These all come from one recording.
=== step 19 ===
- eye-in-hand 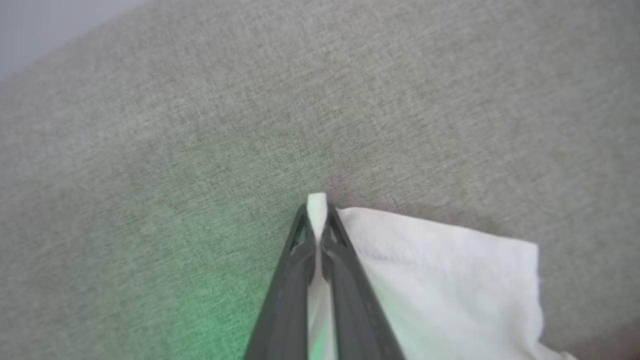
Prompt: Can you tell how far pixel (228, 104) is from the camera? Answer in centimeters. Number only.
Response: 10.0

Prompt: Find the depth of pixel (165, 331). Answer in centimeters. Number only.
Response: 10.2

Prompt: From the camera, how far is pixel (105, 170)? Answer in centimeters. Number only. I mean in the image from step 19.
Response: 10.1

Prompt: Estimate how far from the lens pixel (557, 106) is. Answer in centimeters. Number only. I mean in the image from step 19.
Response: 9.5

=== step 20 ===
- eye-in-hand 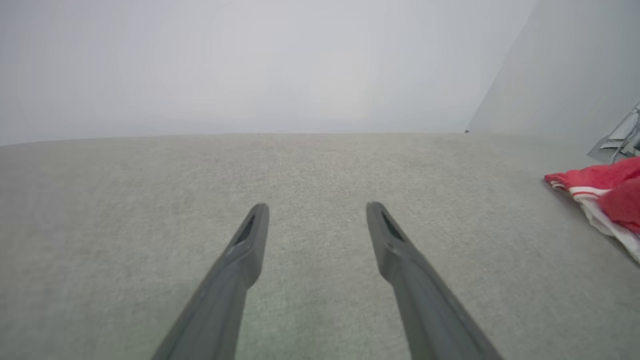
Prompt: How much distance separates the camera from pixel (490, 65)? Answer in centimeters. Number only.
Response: 59.5

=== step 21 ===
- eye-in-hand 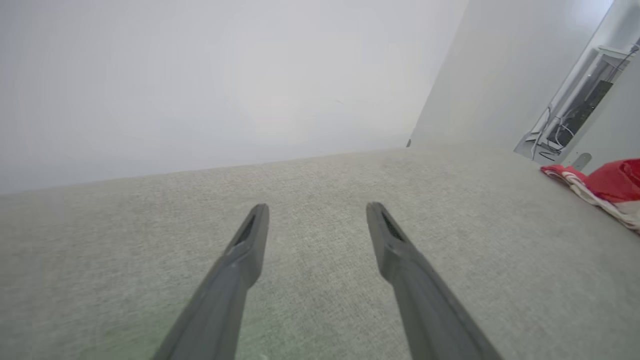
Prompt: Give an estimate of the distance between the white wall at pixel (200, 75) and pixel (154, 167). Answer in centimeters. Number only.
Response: 15.2

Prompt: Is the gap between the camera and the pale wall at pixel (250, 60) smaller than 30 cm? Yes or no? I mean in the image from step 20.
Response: No.

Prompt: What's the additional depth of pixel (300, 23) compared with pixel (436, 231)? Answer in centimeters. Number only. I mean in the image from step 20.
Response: 20.1

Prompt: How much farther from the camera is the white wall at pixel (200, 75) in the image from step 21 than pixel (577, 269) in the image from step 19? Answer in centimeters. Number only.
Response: 24.1

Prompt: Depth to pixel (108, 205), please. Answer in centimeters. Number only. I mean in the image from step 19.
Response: 10.1

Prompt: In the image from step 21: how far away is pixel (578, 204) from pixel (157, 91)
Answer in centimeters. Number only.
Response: 53.4

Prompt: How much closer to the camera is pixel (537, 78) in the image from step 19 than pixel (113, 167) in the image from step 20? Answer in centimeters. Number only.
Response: 14.4

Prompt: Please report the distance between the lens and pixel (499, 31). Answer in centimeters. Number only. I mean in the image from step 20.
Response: 54.1

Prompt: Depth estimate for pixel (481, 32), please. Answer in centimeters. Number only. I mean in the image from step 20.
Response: 52.8

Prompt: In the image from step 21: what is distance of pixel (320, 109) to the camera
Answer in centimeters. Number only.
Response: 46.9

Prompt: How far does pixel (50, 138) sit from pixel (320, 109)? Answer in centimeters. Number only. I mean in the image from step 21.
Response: 38.6

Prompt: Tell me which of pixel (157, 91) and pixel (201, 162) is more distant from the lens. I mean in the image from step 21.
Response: pixel (201, 162)

